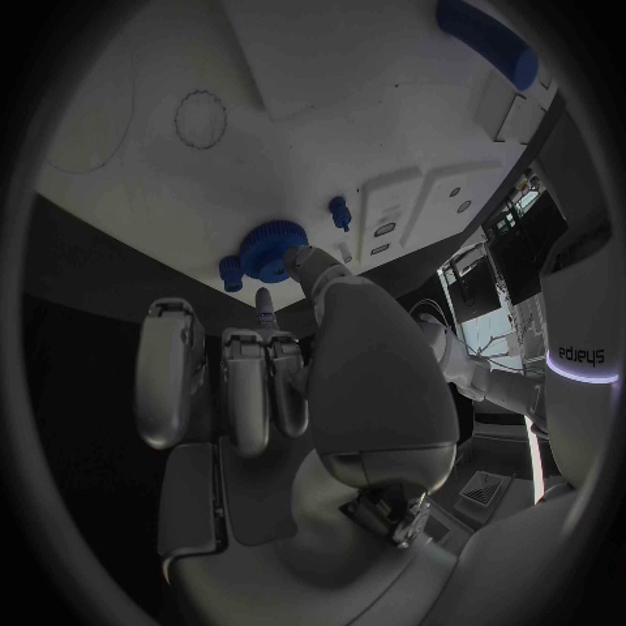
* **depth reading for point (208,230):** 10 centimeters.
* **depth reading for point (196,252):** 12 centimeters.
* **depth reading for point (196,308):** 20 centimeters.
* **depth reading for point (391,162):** 10 centimeters.
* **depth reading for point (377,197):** 12 centimeters.
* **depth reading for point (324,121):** 7 centimeters.
